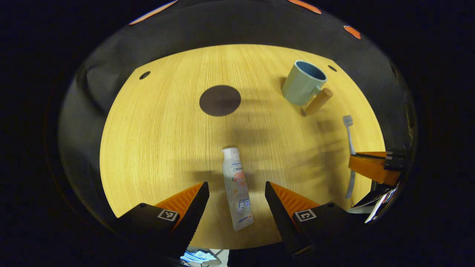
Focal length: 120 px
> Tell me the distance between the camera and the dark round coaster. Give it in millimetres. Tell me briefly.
217 mm or so.
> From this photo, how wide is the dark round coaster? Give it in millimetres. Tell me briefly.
Probably around 82 mm.
